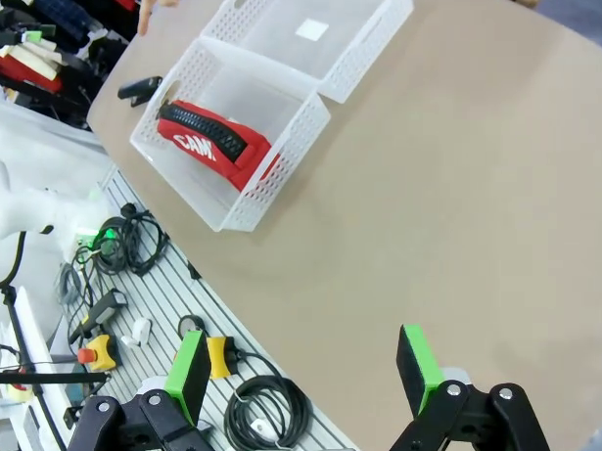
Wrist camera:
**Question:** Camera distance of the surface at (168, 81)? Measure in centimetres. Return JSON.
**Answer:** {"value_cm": 54.1}

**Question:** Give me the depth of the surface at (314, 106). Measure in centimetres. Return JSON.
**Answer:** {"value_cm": 41.3}

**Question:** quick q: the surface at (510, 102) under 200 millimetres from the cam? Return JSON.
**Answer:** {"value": false}

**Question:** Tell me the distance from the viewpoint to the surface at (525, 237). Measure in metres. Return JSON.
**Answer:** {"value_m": 0.326}

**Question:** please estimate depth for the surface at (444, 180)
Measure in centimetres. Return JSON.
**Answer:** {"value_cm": 37.8}

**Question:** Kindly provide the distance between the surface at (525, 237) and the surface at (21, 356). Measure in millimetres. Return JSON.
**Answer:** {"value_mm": 1328}

